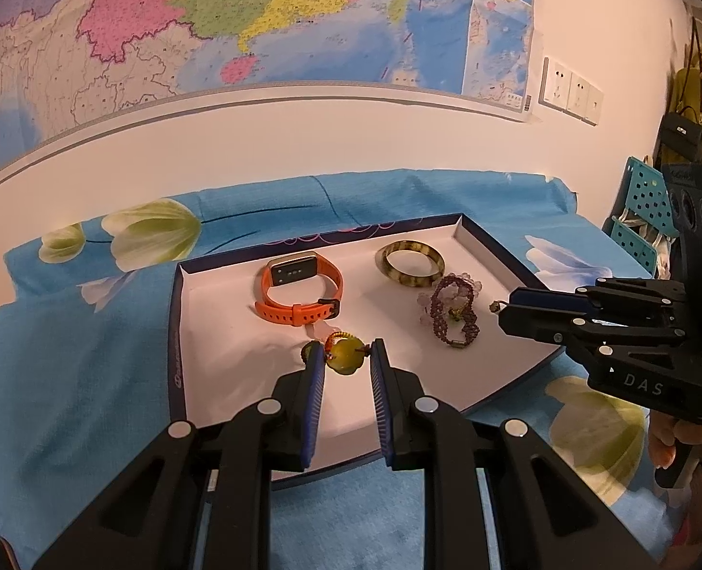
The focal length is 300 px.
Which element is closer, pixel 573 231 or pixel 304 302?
pixel 304 302

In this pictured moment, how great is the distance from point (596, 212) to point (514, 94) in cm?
57.2

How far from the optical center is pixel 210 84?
8.76 inches

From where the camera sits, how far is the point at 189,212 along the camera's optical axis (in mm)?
283

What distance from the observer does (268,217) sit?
317 millimetres

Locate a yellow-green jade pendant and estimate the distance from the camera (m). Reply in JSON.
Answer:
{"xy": [342, 356], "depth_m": 0.125}

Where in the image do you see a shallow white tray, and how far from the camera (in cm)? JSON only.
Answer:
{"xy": [207, 330], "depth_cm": 20.6}

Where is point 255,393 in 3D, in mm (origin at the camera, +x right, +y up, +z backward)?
(-60, -70, -175)

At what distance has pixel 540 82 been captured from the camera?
32.6cm

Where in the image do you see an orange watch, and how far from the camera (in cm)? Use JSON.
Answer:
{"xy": [301, 291], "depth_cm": 24.7}

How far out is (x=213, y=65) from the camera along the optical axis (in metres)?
0.210

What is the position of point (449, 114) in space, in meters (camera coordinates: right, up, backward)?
(0.132, 0.225, -0.332)

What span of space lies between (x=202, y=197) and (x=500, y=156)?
43.4cm

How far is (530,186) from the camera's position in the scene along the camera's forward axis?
0.440m

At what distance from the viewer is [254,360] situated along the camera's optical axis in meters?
0.193

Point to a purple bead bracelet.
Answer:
(453, 313)

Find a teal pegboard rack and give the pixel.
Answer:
[649, 191]

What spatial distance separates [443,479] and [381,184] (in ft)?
1.113

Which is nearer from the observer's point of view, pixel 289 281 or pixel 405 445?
pixel 405 445

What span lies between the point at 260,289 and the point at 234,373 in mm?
69

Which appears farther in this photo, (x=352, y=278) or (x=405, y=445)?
(x=352, y=278)

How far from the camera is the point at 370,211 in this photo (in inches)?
13.90

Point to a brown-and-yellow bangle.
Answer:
(412, 262)
